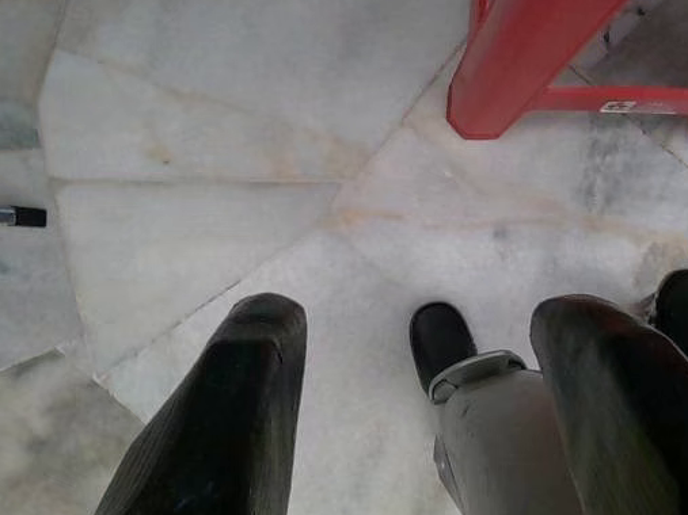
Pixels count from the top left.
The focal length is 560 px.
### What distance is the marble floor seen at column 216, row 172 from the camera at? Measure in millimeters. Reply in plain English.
The range from the camera to the marble floor seen at column 216, row 172 is 653 millimeters.

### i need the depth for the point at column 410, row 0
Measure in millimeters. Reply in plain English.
The point at column 410, row 0 appears at a camera distance of 636 millimeters.

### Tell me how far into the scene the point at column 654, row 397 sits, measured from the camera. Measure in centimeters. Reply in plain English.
Measured from the camera, the point at column 654, row 397 is 6.4 centimeters away.

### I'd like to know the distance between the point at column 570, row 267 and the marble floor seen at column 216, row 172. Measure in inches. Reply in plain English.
As the crow flies, the point at column 570, row 267 to the marble floor seen at column 216, row 172 is 16.4 inches.

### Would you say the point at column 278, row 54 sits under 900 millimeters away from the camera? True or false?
True.

